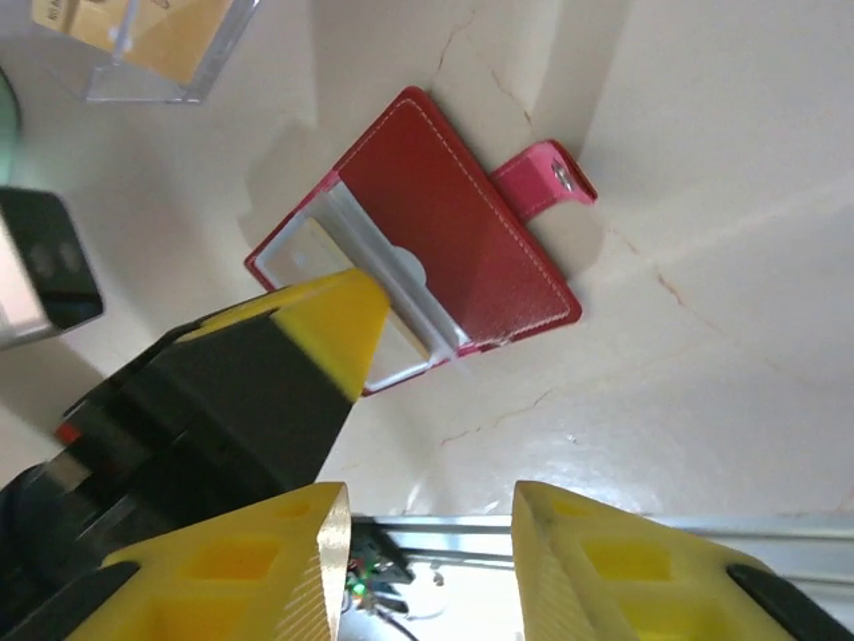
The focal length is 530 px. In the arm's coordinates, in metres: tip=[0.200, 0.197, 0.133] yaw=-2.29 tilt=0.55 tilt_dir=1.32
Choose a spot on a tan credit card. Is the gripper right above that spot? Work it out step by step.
Tan credit card: at (307, 254)
Spot straight below the gripper: (607, 214)
Offset right in the image ≈ -0.127 m
Offset up in the image ≈ -0.050 m
Image right, in the arm's axes = (cos(yaw), sin(yaw)) = (cos(-2.29), sin(-2.29)) = (-0.659, -0.752)
Image up, in the arm's axes = (-sin(yaw), cos(yaw)) = (0.752, -0.659)
Move = offset right × image right + offset up × image up = -0.127 × (-0.659, -0.752) + (-0.050) × (0.752, -0.659) = (0.046, 0.128) m
Target = tip + move = (0.200, 0.197) + (0.046, 0.128) = (0.246, 0.325) m
Distance to move = √(0.046² + 0.128²) = 0.136 m
Lined up (within 0.02 m)? 0.136 ≥ 0.02, so no
